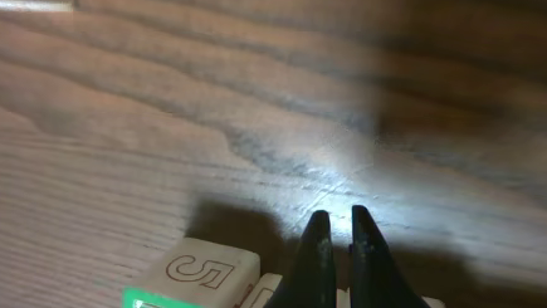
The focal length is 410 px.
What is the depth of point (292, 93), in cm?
12.6
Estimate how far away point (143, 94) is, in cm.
13.9
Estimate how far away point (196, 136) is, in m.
0.136
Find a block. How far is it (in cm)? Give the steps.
Position in the image: (198, 283)
Opposite edges: (137, 280), (257, 280)
Span in the image = 257 - 137 = 120 px
Actual span ~ 3.5 cm
Depth = focal length * actual span / span in the image = 410 * 3.5 / 120 = 12.0 cm
